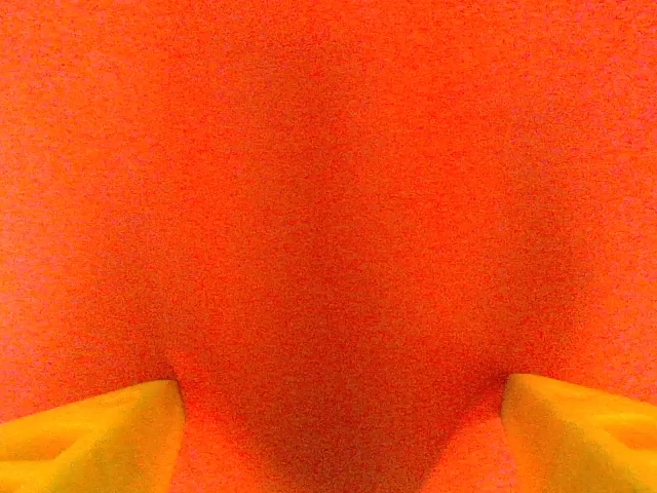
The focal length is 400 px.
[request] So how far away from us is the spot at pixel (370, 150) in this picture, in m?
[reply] 0.073 m.
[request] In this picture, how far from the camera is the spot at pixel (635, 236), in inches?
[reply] 3.1 in.
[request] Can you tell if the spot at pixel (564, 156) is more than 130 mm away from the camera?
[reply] No.
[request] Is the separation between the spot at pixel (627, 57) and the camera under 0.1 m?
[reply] Yes.
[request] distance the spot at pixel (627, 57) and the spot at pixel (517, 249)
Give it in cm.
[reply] 3.7 cm.
